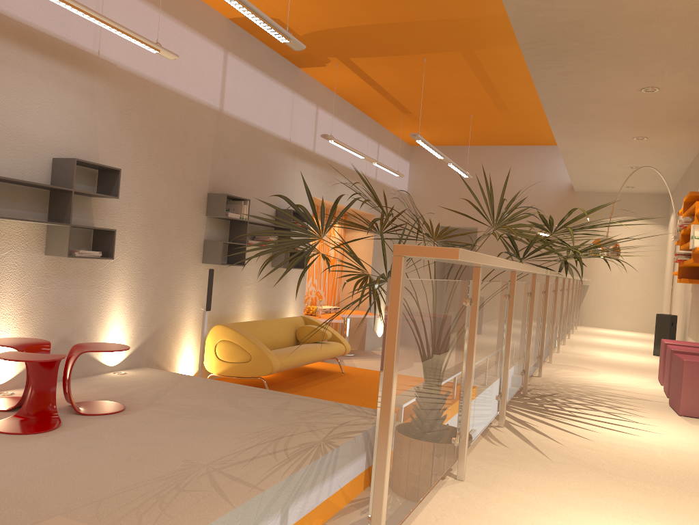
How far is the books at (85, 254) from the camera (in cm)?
504.5
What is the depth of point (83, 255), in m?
5.032
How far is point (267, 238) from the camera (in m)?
7.681
